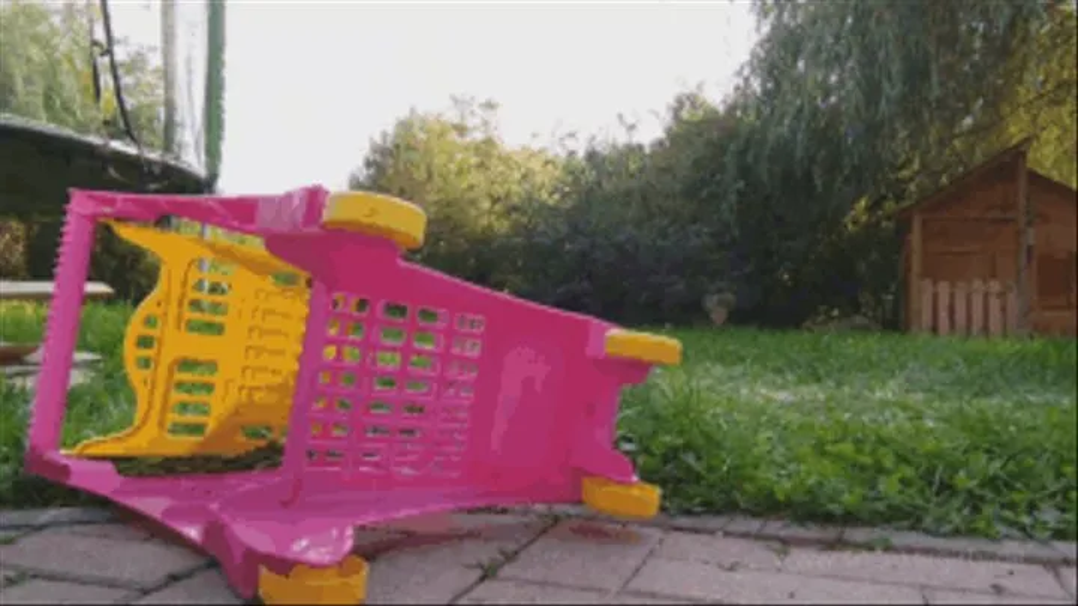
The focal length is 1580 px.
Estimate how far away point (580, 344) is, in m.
1.291
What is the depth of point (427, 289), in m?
1.203
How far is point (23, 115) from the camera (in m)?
1.902
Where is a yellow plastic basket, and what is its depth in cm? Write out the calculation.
Position in the image: (210, 349)
Endpoints: (177, 454), (240, 244)
Size in pixels = sqrt((240 - 177)**2 + (454 - 244)**2) = 219 px
Physical size ~ 20.4 cm
Distance from the camera = focal length * physical size / size in pixels = 1580 * 20.4 / 219 = 147.2 cm
